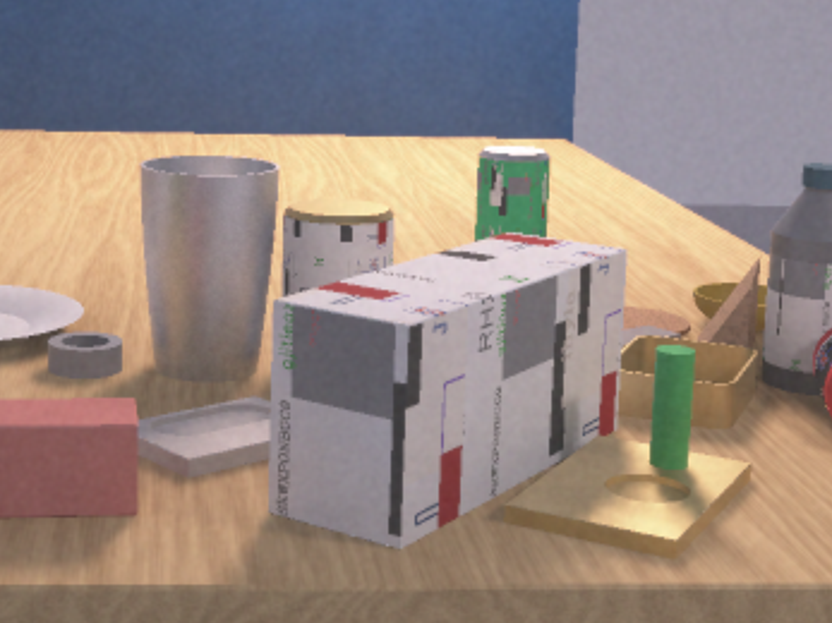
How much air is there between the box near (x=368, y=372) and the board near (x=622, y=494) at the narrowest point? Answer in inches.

Around 0.3 in

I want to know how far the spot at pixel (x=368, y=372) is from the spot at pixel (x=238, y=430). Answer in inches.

Around 6.6 in

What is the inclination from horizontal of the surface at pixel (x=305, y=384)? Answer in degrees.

Around 90 degrees

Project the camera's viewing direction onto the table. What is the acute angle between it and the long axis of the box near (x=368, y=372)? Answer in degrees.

Around 31 degrees

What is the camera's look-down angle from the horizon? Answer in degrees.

Around 13 degrees

